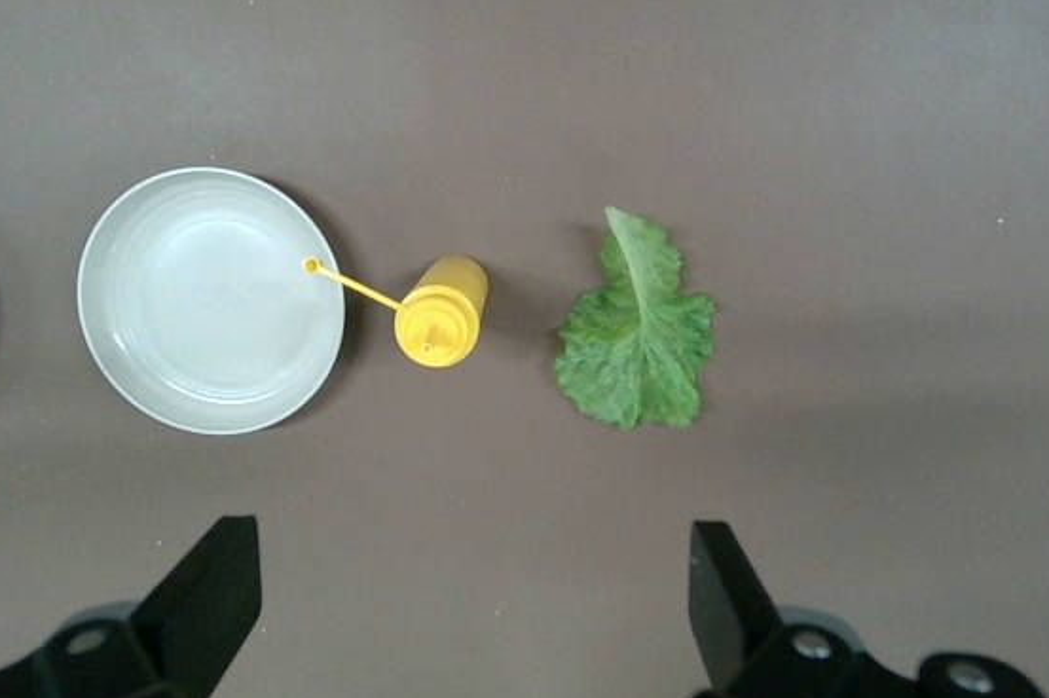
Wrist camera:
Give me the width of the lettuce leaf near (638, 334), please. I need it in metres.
0.106 m
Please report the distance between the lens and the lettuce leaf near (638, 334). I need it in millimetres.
530 mm
